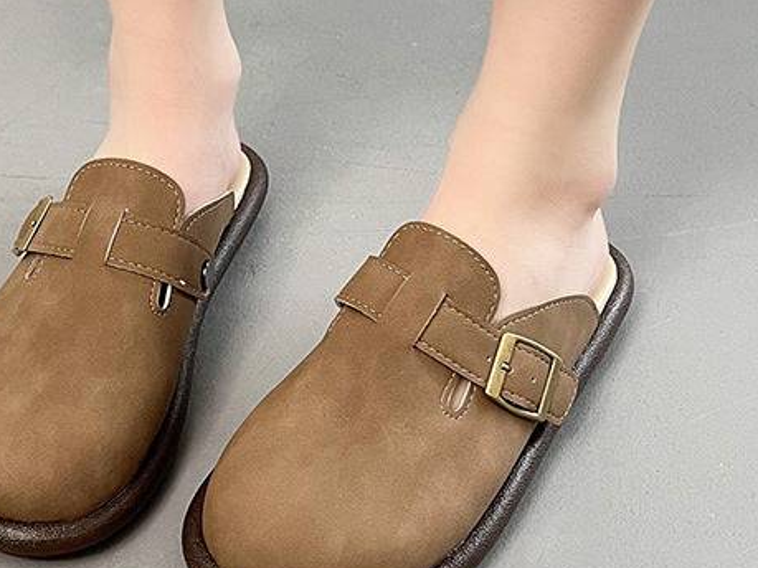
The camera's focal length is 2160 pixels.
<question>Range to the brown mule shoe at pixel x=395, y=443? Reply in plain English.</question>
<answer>The z-distance from the camera to the brown mule shoe at pixel x=395, y=443 is 84.7 cm.</answer>
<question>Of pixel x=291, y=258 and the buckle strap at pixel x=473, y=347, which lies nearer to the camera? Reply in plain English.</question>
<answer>Pixel x=291, y=258 and the buckle strap at pixel x=473, y=347 differ in depth, and the closer of them is the buckle strap at pixel x=473, y=347.</answer>
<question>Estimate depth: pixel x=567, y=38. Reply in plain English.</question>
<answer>The camera depth at pixel x=567, y=38 is 81.9 cm.</answer>
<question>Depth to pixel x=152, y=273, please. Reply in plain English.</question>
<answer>From the viewpoint of this photo, pixel x=152, y=273 is 90.6 cm away.</answer>
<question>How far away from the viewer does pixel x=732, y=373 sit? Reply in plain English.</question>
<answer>The distance between the camera and pixel x=732, y=373 comes out to 95.6 cm.</answer>
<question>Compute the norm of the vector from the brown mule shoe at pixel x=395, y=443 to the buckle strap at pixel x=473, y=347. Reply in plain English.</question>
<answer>As the crow flies, the brown mule shoe at pixel x=395, y=443 to the buckle strap at pixel x=473, y=347 is 5.2 cm.</answer>
